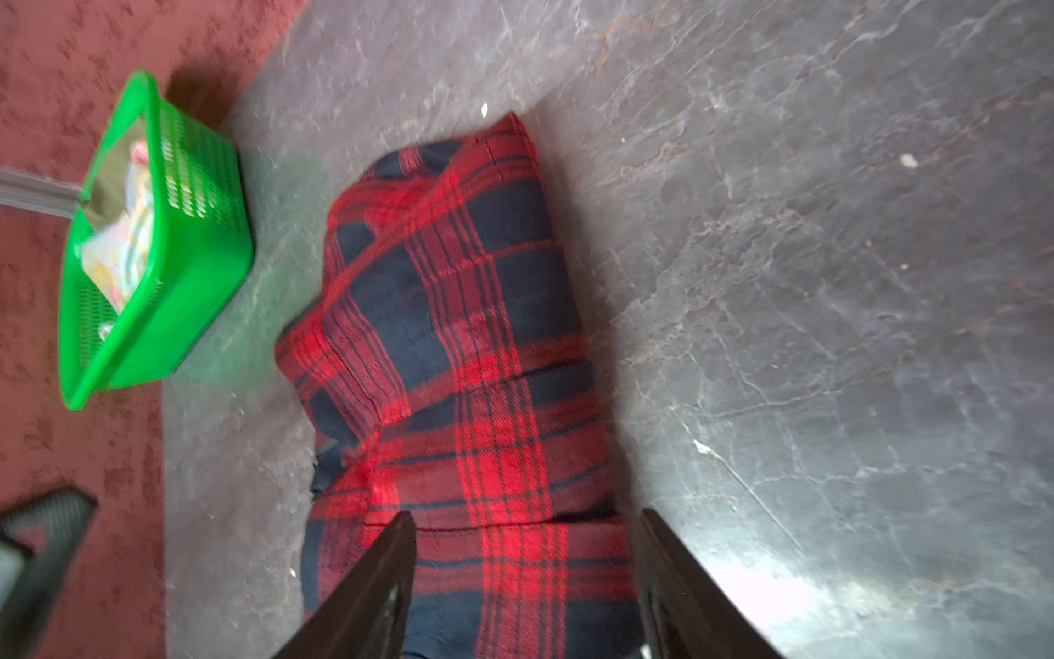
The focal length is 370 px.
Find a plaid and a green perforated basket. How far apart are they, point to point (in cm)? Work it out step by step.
Plaid: at (437, 367), depth ~ 18.7 cm
Green perforated basket: at (199, 262), depth ~ 38.7 cm
Offset in the image plane ~ 30.4 cm
Depth offset = 38.7 - 18.7 = 20.0 cm
Total distance = sqrt(offset in the image plane**2 + depth offset**2) = sqrt(30.4**2 + 20.0**2) = 36.4 cm
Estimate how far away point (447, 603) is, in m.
0.162
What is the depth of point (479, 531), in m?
0.161
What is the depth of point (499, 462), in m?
0.160
